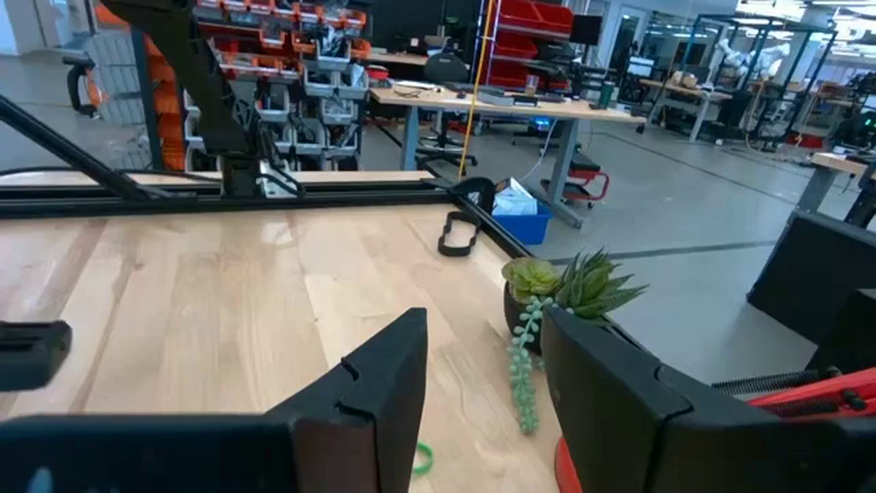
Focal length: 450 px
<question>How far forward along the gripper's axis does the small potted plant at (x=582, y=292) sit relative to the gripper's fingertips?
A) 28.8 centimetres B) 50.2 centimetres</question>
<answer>A)</answer>
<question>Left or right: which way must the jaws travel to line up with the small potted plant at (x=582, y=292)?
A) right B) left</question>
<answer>A)</answer>
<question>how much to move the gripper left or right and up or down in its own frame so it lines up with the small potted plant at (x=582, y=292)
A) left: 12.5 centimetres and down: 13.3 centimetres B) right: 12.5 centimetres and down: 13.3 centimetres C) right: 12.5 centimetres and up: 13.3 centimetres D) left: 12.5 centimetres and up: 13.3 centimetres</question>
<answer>B)</answer>
